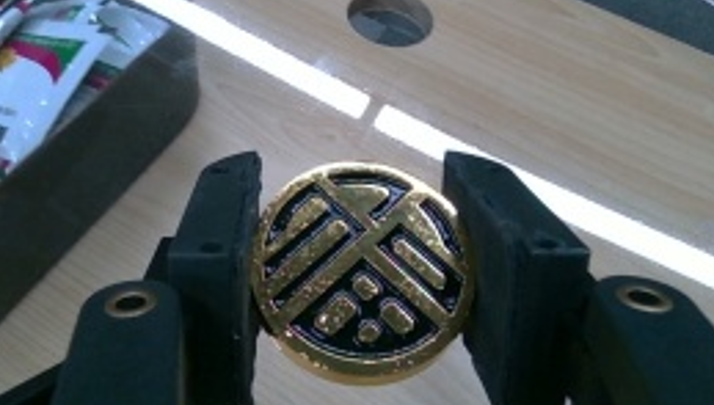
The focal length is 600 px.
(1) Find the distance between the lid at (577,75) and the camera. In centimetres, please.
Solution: 33.7 cm
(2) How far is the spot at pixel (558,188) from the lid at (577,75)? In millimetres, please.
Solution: 81 mm
